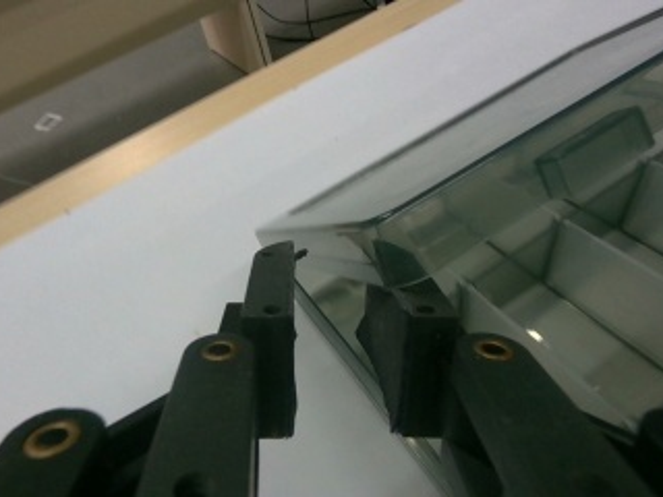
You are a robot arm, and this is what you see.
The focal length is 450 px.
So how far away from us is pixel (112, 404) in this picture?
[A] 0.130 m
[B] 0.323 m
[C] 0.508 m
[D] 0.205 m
[D] 0.205 m
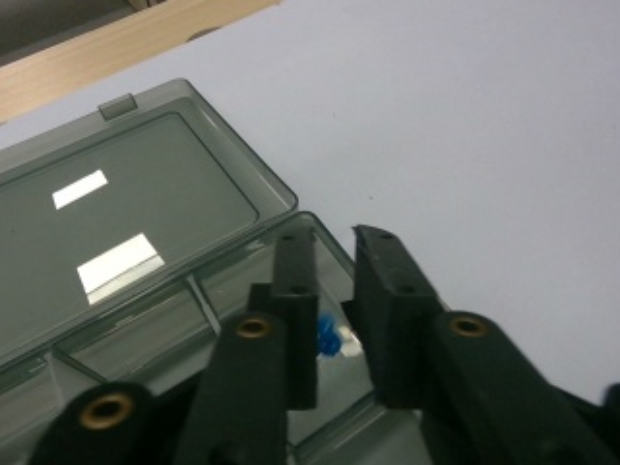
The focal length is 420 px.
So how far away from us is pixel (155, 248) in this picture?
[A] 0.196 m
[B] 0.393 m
[A] 0.196 m
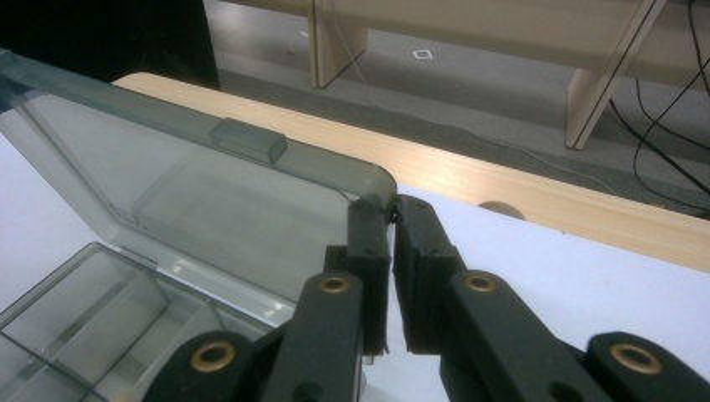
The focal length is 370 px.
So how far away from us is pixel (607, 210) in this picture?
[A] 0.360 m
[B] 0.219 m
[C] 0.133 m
[A] 0.360 m
